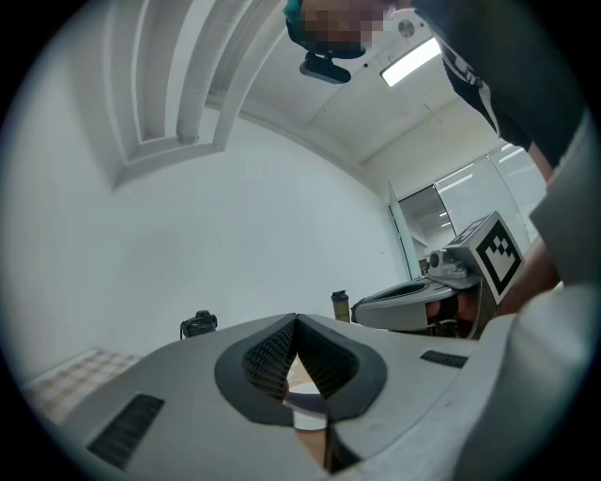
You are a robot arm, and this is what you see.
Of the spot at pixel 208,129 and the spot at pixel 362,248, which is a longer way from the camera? spot at pixel 362,248
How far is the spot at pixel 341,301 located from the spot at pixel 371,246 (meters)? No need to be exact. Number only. 1.06
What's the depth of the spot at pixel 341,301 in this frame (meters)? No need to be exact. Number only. 0.69
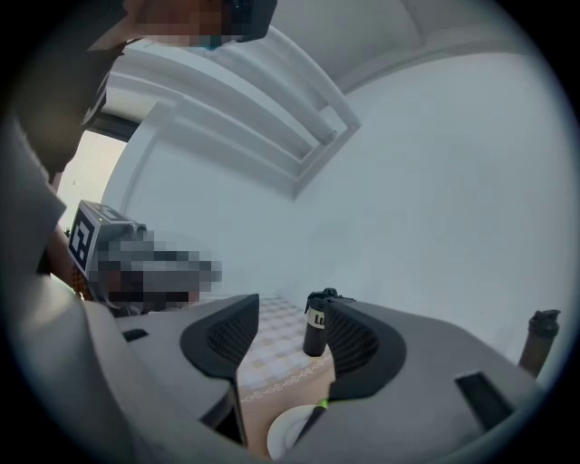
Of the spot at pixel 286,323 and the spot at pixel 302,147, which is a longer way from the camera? spot at pixel 302,147
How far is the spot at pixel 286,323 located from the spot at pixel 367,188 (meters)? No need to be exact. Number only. 0.74
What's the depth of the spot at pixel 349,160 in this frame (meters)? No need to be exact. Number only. 0.74
